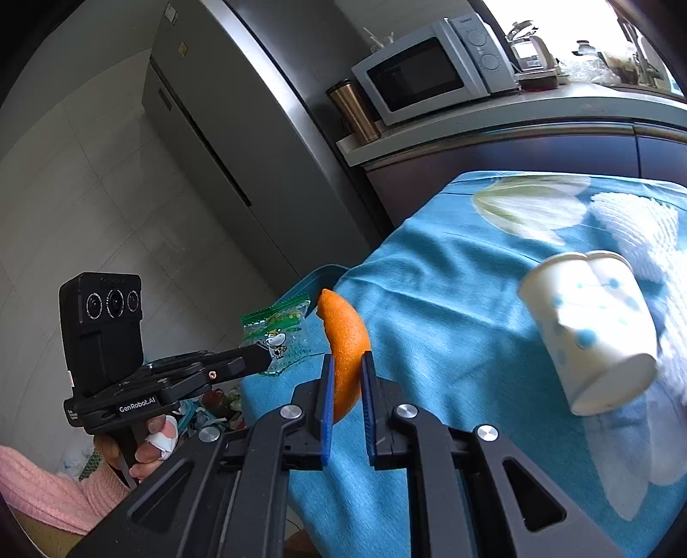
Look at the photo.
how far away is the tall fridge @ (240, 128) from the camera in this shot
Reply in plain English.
Depth: 0.689 meters.
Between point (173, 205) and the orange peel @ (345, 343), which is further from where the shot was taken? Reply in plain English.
The more distant is point (173, 205).
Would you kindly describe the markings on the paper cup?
The cup is white with blue spots.
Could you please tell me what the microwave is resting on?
The microwave is resting on the kitchen counter.
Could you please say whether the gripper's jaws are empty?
No, they are not.
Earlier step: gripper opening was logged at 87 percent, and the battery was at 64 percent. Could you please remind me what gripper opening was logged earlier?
The gripper opening was logged at 87 percent.
